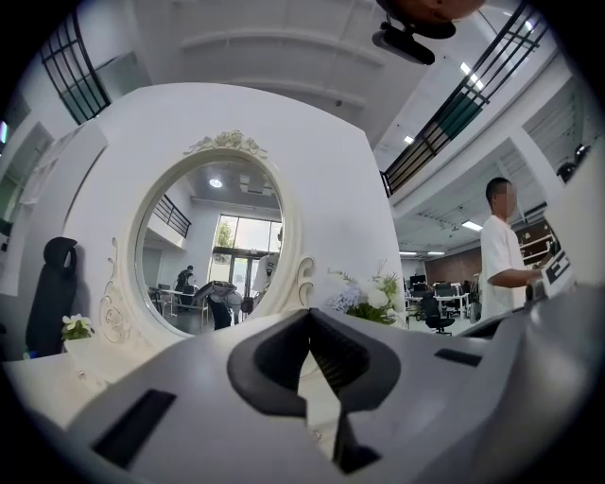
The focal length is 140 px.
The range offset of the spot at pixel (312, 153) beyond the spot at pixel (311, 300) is 187 mm.
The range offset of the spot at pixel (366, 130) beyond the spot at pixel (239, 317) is 2945 mm.
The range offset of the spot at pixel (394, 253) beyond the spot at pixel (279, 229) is 95 mm.
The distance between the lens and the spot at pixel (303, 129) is 575 mm.
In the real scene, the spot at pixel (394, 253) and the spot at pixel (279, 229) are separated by 443 mm, point to point.
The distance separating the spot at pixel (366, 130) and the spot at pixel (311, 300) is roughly 4635 mm.
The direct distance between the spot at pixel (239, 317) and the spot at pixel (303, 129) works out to 772 mm.
